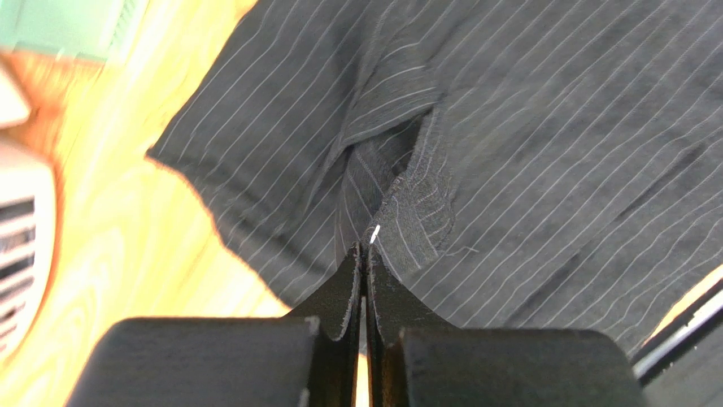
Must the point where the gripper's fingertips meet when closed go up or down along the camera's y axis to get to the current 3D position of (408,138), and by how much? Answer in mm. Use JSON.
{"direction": "up", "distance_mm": 66}

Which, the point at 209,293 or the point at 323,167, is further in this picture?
the point at 209,293

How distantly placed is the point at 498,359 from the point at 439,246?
225mm

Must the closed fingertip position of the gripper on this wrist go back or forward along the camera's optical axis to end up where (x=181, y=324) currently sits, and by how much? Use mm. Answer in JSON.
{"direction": "back", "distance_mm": 115}

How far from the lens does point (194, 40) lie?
253 millimetres

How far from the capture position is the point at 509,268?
0.268 meters

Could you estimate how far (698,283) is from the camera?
0.257 meters

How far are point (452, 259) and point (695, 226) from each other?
0.539 ft

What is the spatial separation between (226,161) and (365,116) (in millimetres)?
110

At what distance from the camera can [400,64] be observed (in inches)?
9.37

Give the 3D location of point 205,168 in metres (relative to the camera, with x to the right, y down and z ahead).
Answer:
(-0.120, -0.029, 0.273)

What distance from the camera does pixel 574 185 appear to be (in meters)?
0.248

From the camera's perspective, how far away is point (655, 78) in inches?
8.98

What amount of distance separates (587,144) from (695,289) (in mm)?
134

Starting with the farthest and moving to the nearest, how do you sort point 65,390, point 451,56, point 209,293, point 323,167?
point 65,390, point 209,293, point 323,167, point 451,56

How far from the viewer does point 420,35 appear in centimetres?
23.6

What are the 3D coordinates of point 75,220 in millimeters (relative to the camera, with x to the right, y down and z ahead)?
(-237, 11, 296)

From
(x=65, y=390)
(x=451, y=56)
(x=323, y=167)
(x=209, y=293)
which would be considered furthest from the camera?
(x=65, y=390)

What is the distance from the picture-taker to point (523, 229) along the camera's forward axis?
26.0 cm

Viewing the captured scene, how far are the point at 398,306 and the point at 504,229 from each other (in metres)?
0.198

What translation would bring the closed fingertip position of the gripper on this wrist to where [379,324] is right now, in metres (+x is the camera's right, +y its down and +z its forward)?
(0.003, 0.004, -0.078)

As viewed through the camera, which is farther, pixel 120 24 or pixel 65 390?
pixel 65 390

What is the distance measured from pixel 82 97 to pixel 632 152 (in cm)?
39.2

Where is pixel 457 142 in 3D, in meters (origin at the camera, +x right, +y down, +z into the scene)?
(0.062, -0.044, 0.250)

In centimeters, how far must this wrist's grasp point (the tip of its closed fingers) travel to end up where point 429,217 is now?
10.0

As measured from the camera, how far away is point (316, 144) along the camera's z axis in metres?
0.261
